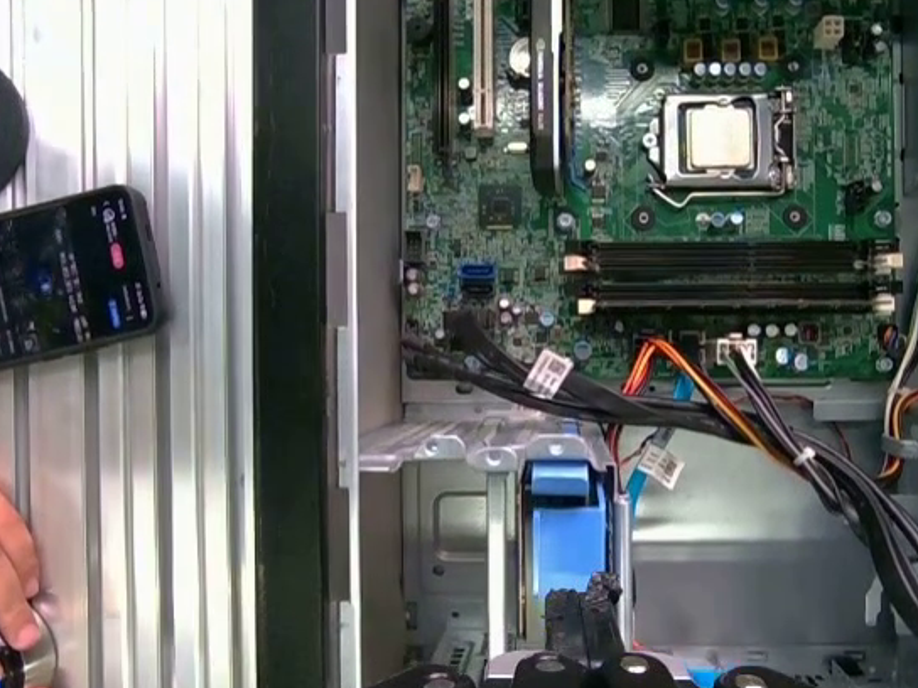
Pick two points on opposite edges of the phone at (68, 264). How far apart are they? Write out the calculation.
Real size ≈ 7.7 cm
Endpoints: (54, 201), (86, 346)
Apparent size = √((86 - 54)² + (346 - 201)²) = 148 px
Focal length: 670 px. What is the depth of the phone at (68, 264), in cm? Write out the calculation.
Depth = focal length · real size / apparent size = 670 · 7.7 / 148 = 34.9 cm
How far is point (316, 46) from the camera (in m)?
0.178
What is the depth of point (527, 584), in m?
0.193
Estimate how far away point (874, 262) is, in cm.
31.2
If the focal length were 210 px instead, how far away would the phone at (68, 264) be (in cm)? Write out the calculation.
Depth = focal length · real size / apparent size = 210 · 7.7 / 148 = 10.9 cm
